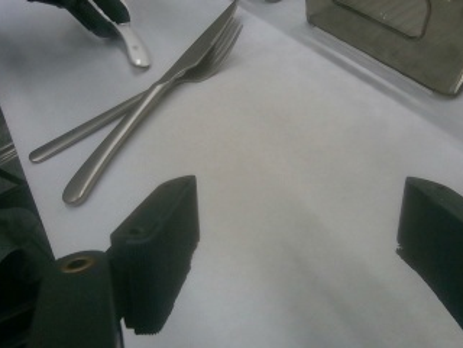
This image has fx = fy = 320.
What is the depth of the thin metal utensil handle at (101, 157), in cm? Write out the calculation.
Real size ~ 10.6 cm
Endpoints: (68, 202), (157, 84)
Apparent size = sqrt((157 - 68)**2 + (202 - 84)**2) = 148 px
Distance from the camera = focal length * real size / apparent size = 320 * 10.6 / 148 = 22.9 cm
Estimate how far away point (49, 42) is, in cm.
31.8
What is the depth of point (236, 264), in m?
0.172
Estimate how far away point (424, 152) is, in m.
0.197
